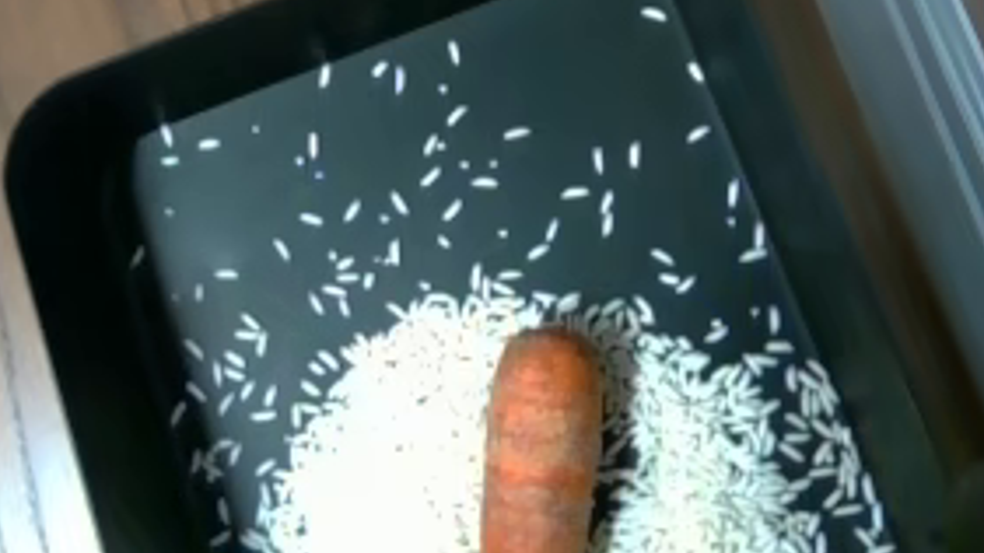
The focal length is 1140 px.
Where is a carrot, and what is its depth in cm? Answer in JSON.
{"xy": [548, 400], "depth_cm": 26.7}
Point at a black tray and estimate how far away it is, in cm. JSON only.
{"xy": [152, 211], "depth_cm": 31.9}
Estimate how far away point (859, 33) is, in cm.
27.2
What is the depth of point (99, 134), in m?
0.309
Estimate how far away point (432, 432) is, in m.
0.297
